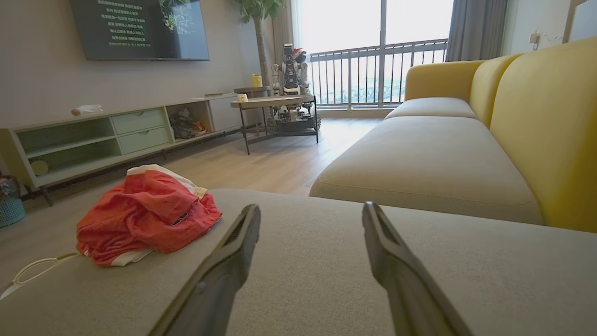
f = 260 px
The TV console at 105,132 — depth?
=> 1.8 m.
Along the viewing direction, how far away is the point at 488,45?
=> 2.7 m.
Say how far the TV console at 105,132 is from the point at 296,52.
=> 1.9 m.
Need to know if the point at 408,1 is further from the camera than the point at 348,232. (Y/N)
=> Y.
